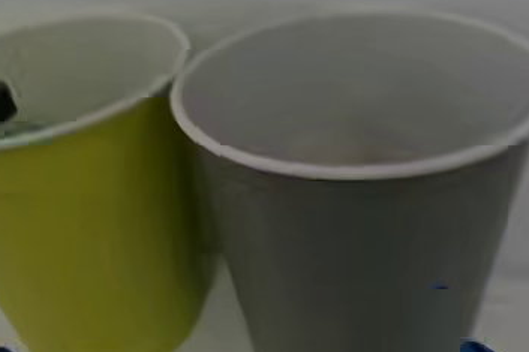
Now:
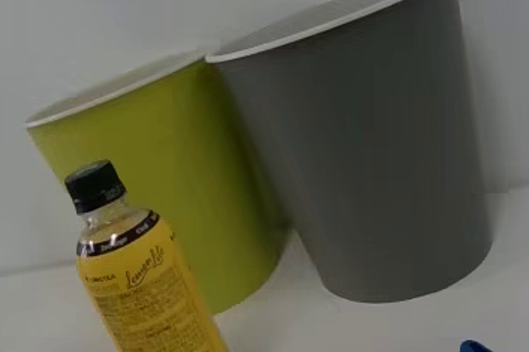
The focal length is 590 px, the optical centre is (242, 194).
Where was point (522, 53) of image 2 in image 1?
out of view
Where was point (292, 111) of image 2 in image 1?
[292, 241]
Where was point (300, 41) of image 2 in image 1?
[338, 177]
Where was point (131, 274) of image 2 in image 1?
out of view
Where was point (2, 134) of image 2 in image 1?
out of view
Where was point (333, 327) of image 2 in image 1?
out of view
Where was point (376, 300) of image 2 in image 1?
out of view
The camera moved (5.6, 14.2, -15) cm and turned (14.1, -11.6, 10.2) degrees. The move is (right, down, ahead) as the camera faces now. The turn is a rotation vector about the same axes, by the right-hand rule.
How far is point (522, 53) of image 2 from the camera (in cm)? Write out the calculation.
In image 1: out of view, so can't triangulate
Estimated depth ≈ 52.3 cm
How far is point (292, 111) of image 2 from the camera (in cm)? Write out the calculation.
In image 1: (292, 241)
Lens distortion: small
Corrected for the turn = (292, 241) rotated by (-14.1, 11.6, -10.2) degrees = (444, 376)
Parallax in y = 376 - 111 = 265 px
Pixels from centre = 376 - 194 = 182 px
Depth = (focal length × move down - pixels from centre × move ahead) / parallax = (590 × 14.2 - 182 × (-15)) / 265 = (8378 - (-2730)) / 265 = 11108 / 265 = 41.9 cm
